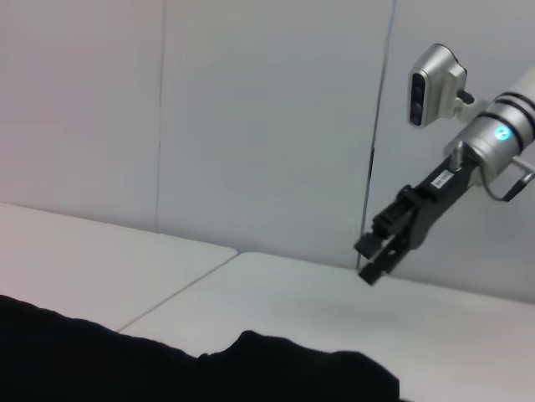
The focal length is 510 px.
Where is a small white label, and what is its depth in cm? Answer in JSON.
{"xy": [446, 175], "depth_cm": 54.9}
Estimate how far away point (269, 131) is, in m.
0.863
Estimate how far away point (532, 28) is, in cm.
72.1
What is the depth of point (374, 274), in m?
0.577
